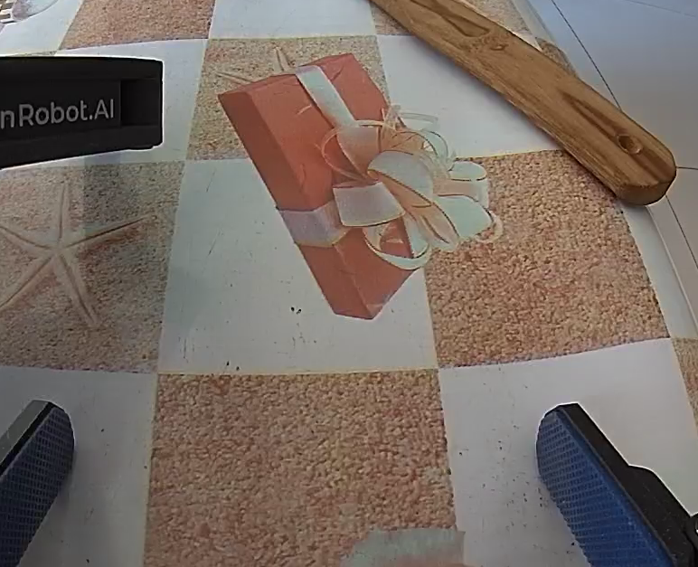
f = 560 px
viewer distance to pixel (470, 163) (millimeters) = 159
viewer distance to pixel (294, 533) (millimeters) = 103
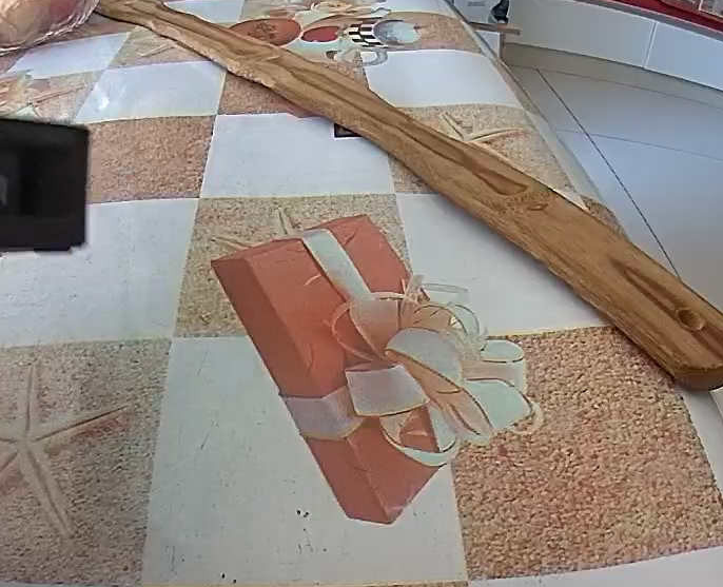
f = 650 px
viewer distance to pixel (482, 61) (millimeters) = 307
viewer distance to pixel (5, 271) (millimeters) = 177
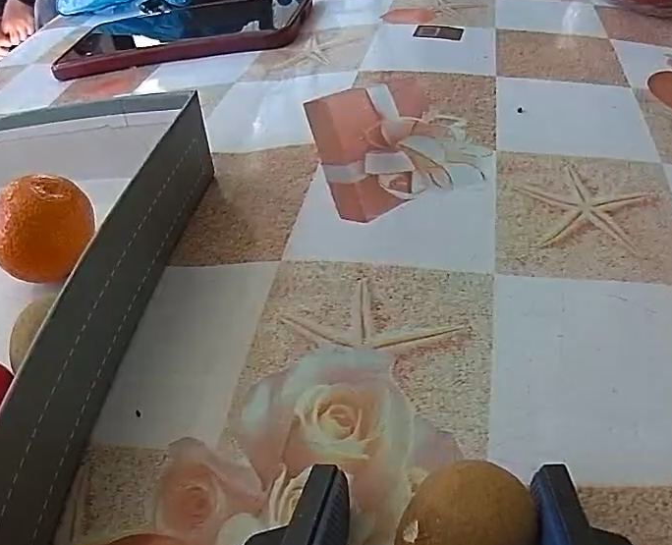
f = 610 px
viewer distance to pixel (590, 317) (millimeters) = 151
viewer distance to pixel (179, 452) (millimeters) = 138
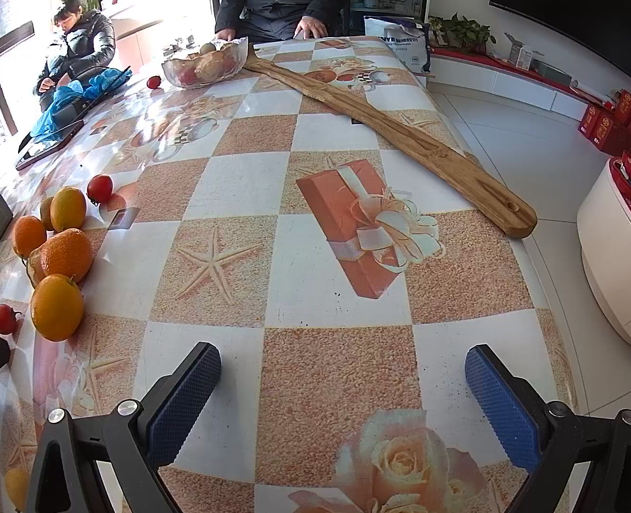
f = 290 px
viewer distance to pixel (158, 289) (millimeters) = 137
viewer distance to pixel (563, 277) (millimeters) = 705
